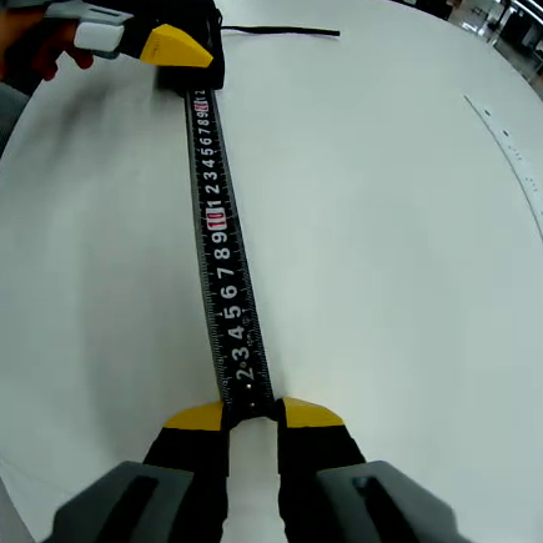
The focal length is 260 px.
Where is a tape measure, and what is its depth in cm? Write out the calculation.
Location: (234, 327)
Opposite edges: (199, 259), (244, 251)
Size in the image = sqrt((244 - 199)^2 + (259 - 251)^2) = 46 px
Actual size: about 2.2 cm
Distance from the camera = focal length * actual size / size in the image = 260 * 2.2 / 46 = 12.4 cm
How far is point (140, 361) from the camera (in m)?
0.129
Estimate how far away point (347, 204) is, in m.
0.147
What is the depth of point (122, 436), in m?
0.119
